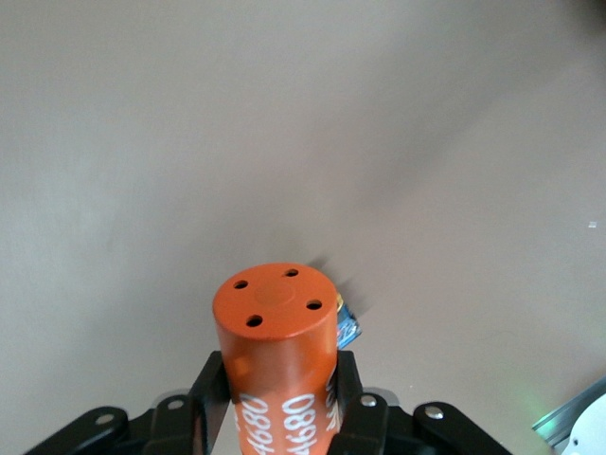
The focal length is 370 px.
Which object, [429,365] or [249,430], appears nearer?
[249,430]

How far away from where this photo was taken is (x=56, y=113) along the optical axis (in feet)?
0.845

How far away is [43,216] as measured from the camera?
0.284m

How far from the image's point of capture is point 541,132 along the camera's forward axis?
310 mm

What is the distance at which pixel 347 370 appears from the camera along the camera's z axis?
0.139 metres

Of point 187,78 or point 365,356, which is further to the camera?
point 365,356

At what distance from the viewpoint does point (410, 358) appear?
0.391 metres

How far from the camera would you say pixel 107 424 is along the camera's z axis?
0.103m

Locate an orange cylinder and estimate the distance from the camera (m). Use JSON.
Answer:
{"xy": [276, 361], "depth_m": 0.118}

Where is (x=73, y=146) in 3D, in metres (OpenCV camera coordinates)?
(-0.171, -0.063, 0.267)

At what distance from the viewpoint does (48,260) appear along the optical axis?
0.977ft

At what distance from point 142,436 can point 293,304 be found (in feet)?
0.193

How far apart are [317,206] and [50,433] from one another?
1.154 feet

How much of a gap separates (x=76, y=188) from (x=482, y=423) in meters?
0.505

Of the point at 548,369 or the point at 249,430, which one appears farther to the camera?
the point at 548,369

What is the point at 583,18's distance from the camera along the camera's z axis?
279 mm

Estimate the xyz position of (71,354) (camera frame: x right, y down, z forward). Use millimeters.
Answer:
(-216, 113, 335)

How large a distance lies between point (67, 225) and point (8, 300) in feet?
0.294
